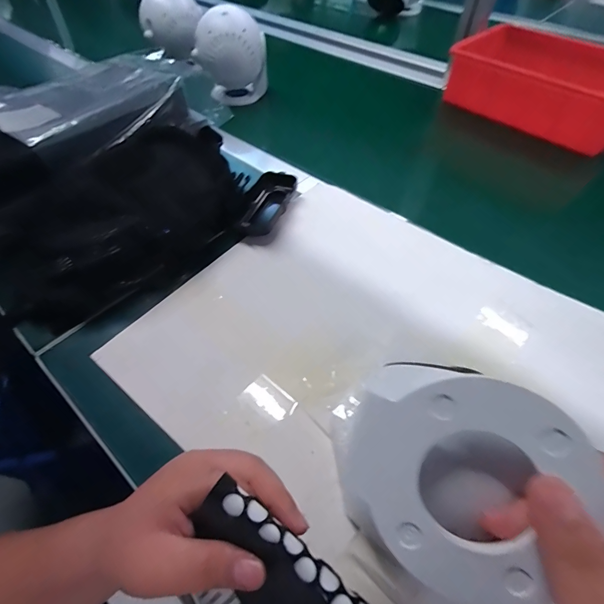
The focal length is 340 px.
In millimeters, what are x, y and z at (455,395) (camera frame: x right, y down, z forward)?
(67, 40, 149)

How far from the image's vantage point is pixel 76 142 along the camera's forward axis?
1.205 ft

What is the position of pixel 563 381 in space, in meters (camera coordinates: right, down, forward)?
(0.236, 0.072, 0.310)

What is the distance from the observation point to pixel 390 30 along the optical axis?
95.2 cm

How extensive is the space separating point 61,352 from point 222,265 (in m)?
0.17

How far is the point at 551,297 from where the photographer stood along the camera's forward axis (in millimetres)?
360

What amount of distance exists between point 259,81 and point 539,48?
20.13 inches

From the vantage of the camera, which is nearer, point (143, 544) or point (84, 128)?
point (143, 544)

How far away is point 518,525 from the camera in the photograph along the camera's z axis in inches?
5.69

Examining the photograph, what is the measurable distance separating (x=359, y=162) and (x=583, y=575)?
2.636 ft

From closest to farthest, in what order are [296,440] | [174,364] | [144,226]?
1. [296,440]
2. [174,364]
3. [144,226]

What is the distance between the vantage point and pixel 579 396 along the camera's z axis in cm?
30.1

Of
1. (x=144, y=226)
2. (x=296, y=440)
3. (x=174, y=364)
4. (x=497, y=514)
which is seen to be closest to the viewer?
(x=497, y=514)

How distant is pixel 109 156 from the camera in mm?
379

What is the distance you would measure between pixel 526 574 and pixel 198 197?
0.38 metres

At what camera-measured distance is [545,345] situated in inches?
12.98

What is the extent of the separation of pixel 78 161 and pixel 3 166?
0.211 feet

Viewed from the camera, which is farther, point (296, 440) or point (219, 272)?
point (219, 272)

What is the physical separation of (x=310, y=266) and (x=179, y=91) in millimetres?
289

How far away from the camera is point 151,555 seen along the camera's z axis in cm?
17.9

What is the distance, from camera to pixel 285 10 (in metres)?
1.21

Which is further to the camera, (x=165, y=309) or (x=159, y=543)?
(x=165, y=309)

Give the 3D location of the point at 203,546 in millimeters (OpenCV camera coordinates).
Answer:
(-50, 125, 176)
